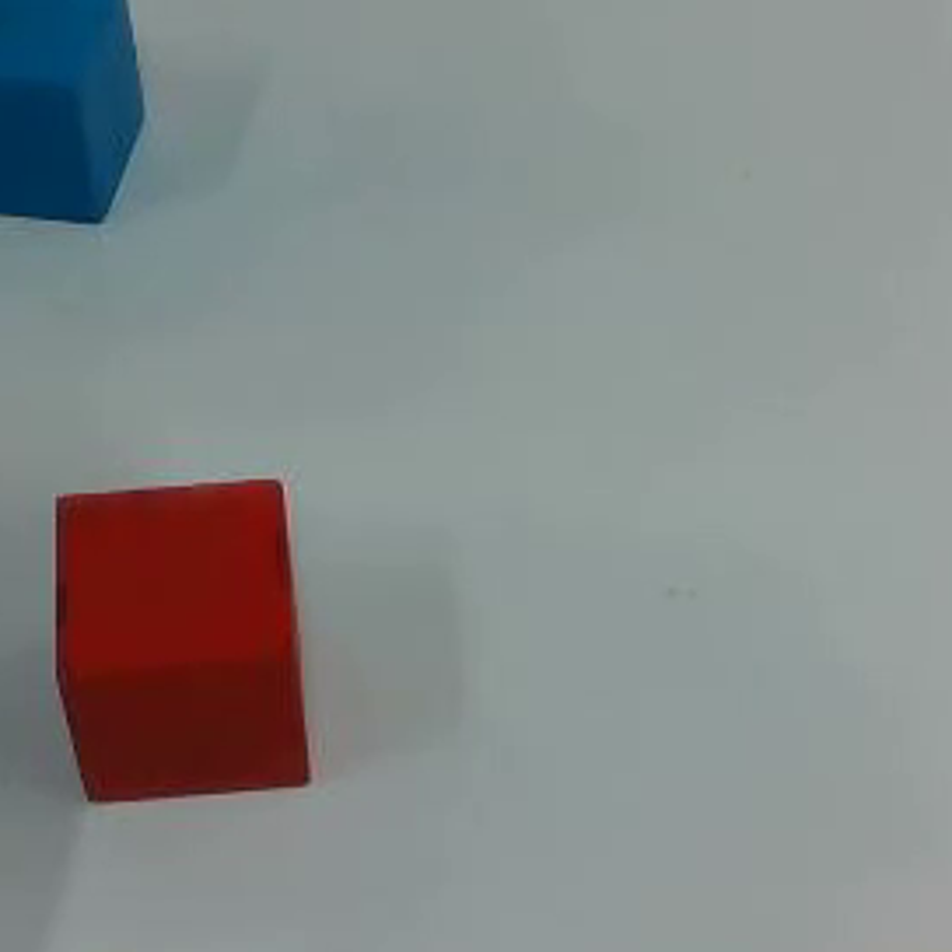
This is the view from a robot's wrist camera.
How wide do my fingers need to spread to hold the red cube at (180, 635)?
=> About 1.9 inches
What's the depth of the red cube at (180, 635) in this frame?
=> About 17.1 inches
What is the real-world size of the red cube at (180, 635) at its longest?
=> About 2.7 inches
i need the depth for the blue cube at (19, 82)
=> About 21.9 inches
